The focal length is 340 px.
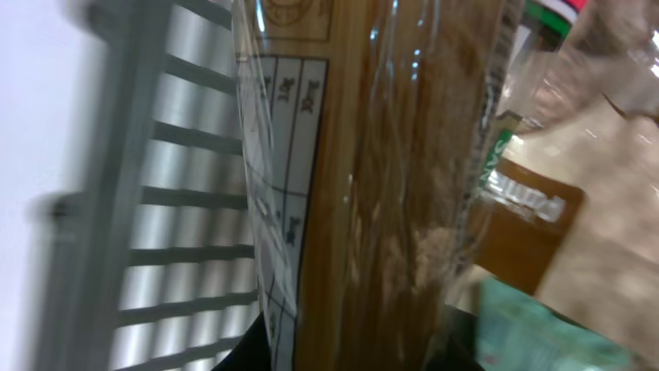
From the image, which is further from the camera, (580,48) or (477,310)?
(477,310)

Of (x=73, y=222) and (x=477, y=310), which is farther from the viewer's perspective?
(x=477, y=310)

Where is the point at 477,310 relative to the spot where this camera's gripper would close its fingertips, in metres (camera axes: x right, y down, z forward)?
(0.112, 0.061, 0.157)

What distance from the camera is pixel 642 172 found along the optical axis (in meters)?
0.158

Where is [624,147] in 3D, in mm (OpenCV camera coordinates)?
(146, -19, 164)

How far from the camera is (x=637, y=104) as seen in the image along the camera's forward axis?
0.170 m

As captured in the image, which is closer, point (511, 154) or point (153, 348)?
point (511, 154)

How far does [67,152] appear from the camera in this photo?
0.551 feet

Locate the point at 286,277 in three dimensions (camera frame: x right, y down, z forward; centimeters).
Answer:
(-0.8, 1.7, 6.1)

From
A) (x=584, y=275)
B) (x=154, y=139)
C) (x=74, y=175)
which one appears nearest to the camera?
(x=584, y=275)

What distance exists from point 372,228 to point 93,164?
17.8cm

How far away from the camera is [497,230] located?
177mm

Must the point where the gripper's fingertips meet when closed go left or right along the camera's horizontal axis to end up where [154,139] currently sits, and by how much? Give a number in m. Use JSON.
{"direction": "left", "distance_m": 0.101}

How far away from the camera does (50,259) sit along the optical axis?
0.169m

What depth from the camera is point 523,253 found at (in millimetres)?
165

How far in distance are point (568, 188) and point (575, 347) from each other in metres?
0.110

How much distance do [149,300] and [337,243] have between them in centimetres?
19.0

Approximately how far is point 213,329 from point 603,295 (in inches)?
8.87

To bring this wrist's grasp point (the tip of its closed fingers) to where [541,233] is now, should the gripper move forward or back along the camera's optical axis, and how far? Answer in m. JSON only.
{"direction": "forward", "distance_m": 0.071}

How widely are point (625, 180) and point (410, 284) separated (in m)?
0.163

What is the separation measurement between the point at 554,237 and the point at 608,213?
2.7cm

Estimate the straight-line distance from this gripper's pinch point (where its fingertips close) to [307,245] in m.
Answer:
0.043

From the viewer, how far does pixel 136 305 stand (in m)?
0.196

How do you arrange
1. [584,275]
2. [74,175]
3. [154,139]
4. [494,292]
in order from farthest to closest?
[494,292] > [154,139] > [74,175] > [584,275]

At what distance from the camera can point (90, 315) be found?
180 mm

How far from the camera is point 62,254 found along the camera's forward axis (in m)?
0.171

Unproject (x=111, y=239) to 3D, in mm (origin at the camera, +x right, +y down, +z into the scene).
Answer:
(-121, 30, 183)
